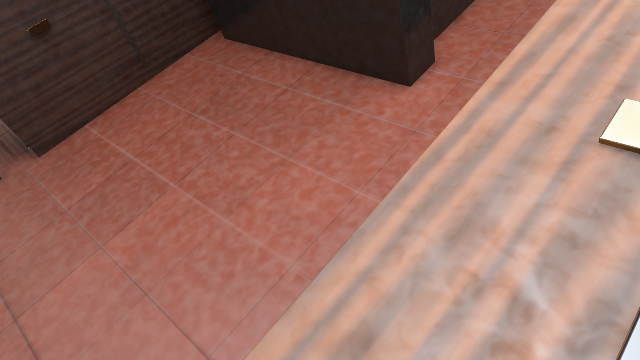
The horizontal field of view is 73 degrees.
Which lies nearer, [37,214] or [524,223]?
[524,223]

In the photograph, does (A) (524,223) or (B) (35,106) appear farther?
(B) (35,106)

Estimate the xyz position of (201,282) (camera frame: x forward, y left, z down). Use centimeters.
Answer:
(144.3, 39.3, 34.0)

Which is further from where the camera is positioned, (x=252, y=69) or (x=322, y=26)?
(x=252, y=69)

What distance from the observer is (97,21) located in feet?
7.35

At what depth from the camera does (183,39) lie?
2.62 m

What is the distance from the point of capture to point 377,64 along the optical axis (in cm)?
191.5

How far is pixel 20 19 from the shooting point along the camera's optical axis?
6.572ft

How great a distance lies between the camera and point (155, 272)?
1.52 m

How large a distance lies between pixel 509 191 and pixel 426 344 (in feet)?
0.58

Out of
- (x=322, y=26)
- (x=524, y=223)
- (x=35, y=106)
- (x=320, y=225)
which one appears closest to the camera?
(x=524, y=223)

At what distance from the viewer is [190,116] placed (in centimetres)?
216.5

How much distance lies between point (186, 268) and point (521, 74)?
1269 millimetres

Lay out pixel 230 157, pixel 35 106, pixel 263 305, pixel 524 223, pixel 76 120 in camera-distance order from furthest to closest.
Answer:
pixel 76 120 → pixel 35 106 → pixel 230 157 → pixel 263 305 → pixel 524 223

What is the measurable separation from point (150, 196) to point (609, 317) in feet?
5.75

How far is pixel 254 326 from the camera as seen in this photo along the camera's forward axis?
4.209 ft

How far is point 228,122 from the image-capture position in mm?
2044

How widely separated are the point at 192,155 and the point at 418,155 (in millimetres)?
992

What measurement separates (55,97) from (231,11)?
101.9 cm

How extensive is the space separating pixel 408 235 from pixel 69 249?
5.570 feet

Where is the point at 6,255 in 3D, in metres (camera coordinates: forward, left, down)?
(1.794, 1.292, 0.311)

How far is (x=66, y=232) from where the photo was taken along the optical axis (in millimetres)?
1797

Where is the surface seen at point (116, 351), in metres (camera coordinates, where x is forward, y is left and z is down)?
(1.345, 0.629, 0.530)
